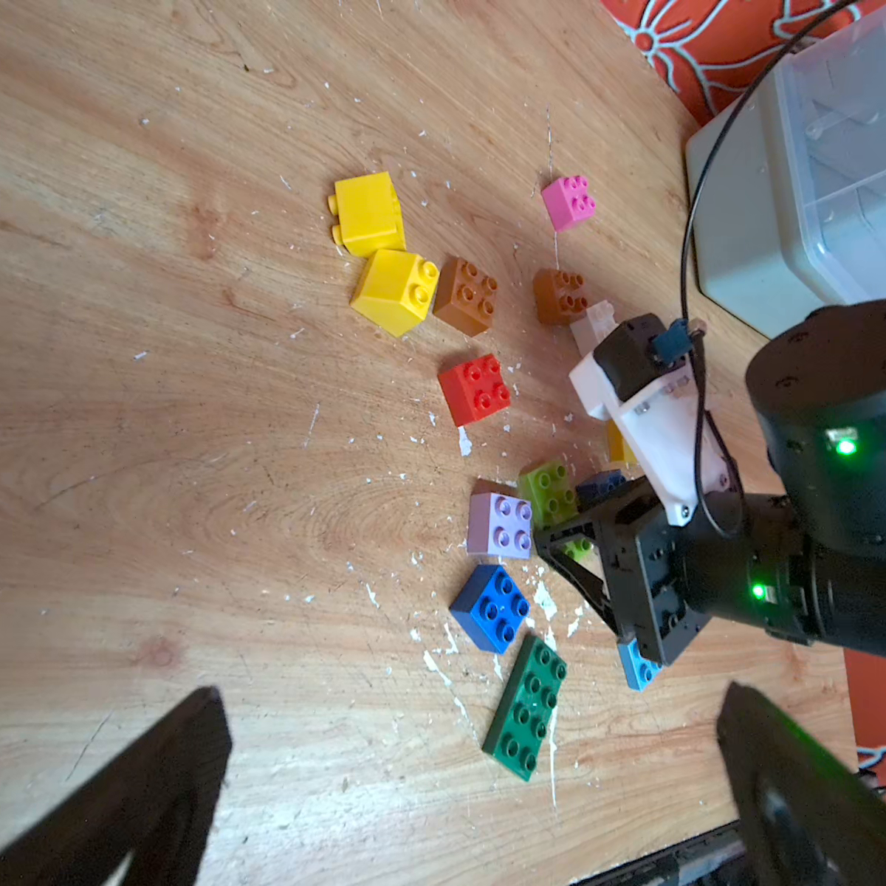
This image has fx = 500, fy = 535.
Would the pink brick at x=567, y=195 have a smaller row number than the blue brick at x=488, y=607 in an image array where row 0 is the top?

yes

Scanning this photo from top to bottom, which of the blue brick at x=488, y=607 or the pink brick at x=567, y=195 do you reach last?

the blue brick

